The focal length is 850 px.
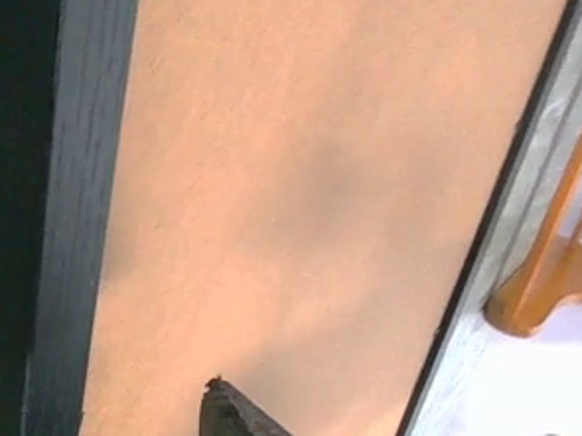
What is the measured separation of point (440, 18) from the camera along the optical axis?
0.298 metres

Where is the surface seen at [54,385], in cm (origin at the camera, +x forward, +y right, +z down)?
(15.7, -4.5, 3.2)

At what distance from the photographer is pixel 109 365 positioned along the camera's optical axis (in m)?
0.196

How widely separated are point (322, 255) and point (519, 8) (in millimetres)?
145

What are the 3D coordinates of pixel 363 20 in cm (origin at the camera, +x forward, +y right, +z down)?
(24.4, 1.8, -5.2)

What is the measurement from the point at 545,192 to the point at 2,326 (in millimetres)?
534

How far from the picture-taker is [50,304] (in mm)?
145

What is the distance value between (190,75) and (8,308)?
62mm

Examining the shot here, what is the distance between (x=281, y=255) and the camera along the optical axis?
0.858ft

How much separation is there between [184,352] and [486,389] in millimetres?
697

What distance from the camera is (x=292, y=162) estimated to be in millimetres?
240

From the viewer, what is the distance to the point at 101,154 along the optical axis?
144mm

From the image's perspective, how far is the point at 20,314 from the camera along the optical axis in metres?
0.142

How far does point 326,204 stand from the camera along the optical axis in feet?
0.908

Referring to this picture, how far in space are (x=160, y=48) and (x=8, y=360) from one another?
0.065 metres

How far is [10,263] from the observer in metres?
0.140

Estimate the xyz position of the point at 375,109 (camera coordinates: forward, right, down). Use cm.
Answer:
(28.0, 2.4, -3.3)
